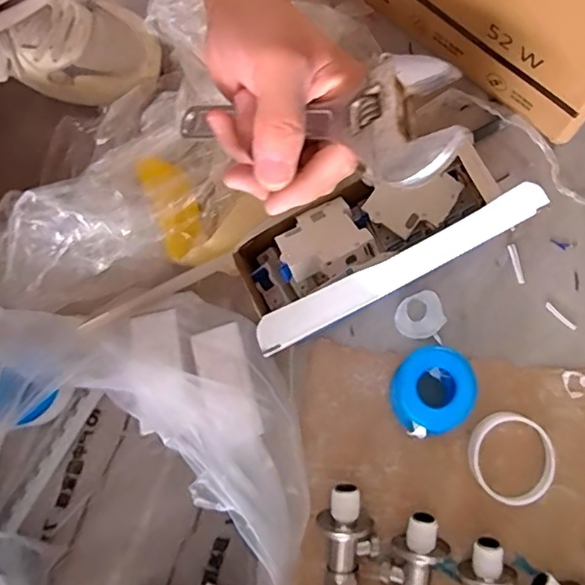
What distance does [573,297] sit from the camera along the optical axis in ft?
1.507

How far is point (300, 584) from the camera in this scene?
0.486 meters

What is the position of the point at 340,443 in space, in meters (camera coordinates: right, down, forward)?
(0.045, 0.124, 0.487)

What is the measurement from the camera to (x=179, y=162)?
0.521m

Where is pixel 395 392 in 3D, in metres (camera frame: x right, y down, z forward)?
(0.088, 0.081, 0.463)

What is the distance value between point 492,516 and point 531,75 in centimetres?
36.8

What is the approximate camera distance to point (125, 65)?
52.5 centimetres

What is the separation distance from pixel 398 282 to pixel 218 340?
0.559ft

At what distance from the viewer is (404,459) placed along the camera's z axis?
48.0cm

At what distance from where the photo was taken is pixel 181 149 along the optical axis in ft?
1.722

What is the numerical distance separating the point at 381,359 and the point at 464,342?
0.075 m

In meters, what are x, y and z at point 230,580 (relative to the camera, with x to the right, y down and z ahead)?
(-0.041, 0.219, 0.487)

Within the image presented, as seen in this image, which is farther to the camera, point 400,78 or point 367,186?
point 367,186

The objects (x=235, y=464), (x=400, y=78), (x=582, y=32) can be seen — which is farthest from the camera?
(x=235, y=464)

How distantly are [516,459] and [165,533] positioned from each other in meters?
0.288

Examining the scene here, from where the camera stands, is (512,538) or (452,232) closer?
(452,232)

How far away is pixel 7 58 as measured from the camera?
1.650 ft

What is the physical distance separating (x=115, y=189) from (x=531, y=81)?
1.191ft

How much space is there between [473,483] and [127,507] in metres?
0.282

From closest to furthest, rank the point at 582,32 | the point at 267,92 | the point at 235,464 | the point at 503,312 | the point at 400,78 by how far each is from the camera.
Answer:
the point at 400,78
the point at 267,92
the point at 582,32
the point at 235,464
the point at 503,312

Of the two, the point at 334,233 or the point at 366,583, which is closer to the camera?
the point at 334,233

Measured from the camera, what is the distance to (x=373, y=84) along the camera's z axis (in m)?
0.245

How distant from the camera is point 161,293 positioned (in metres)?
0.496
